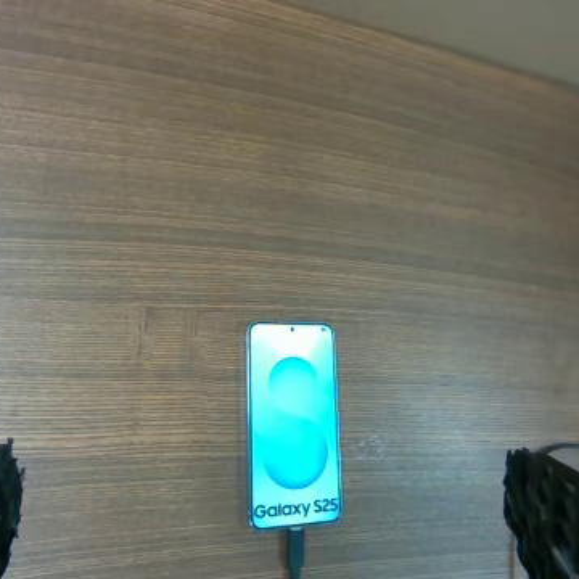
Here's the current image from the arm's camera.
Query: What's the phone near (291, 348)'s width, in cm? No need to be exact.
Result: 7 cm
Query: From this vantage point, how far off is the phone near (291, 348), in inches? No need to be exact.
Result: 16 in
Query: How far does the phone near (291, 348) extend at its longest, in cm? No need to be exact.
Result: 14 cm
